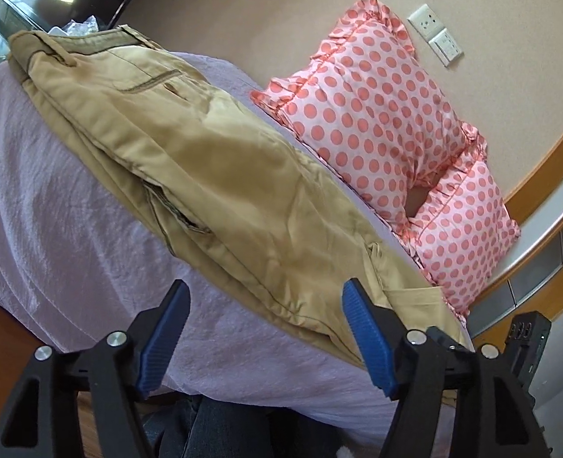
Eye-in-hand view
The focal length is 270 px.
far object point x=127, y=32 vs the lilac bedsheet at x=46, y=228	Point x=127, y=32
